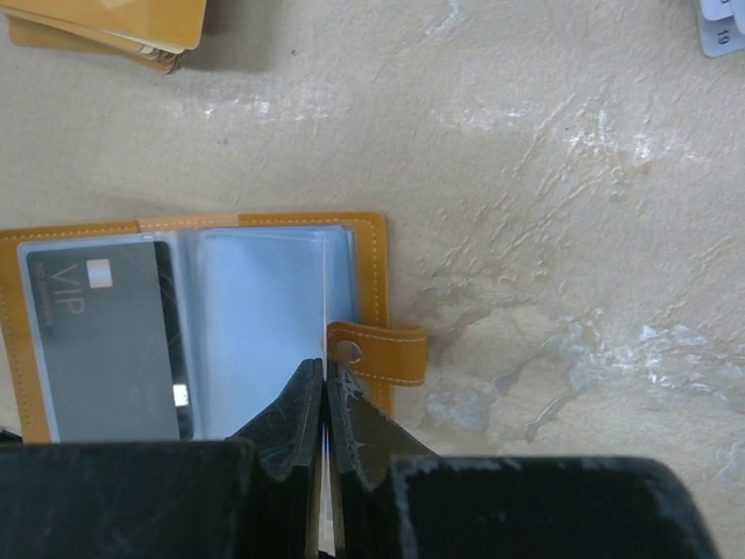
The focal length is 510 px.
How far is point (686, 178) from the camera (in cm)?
15.6
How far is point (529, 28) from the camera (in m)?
0.159
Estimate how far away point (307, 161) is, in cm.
18.9
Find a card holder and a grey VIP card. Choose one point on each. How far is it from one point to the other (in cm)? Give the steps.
Card holder: at (168, 313), depth ≈ 20.4 cm
Grey VIP card: at (108, 349), depth ≈ 20.6 cm
Gap in the image plane ≈ 2.9 cm
Depth gap = 20.6 - 20.4 = 0.2 cm
Total distance = √(gap in the image plane² + depth gap²) = √(2.9² + 0.2²) = 2.9 cm
